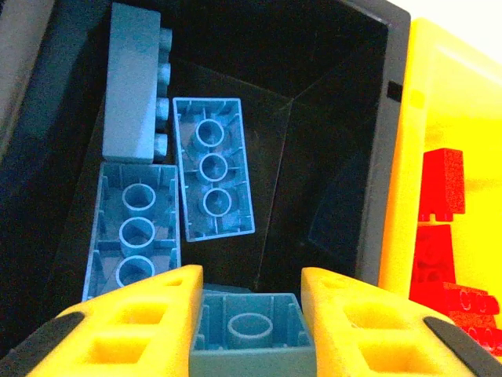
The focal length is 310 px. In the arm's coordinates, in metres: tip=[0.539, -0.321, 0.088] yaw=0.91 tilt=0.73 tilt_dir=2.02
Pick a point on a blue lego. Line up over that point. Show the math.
Blue lego: at (249, 334)
Spot straight below the gripper: (206, 261)
Gap right in the picture: about -0.002 m
Gap up in the picture: about -0.014 m
Picture right, in the arm's axes = (cos(yaw), sin(yaw)) = (cos(0.91), sin(0.91)) = (0.614, 0.790)
Picture up, in the arm's axes = (-sin(yaw), cos(yaw)) = (-0.790, 0.614)
Move = gap right * picture right + gap up * picture up = -0.002 * (0.614, 0.790) + (-0.014) * (-0.790, 0.614) = (0.010, -0.010) m
New position = tip + move = (0.539, -0.321) + (0.010, -0.010) = (0.549, -0.331) m
Distance to move = sqrt(0.010^2 + (-0.010)^2) = 0.014 m
Already lined up (within 0.02 m)? 0.014 < 0.02, so yes
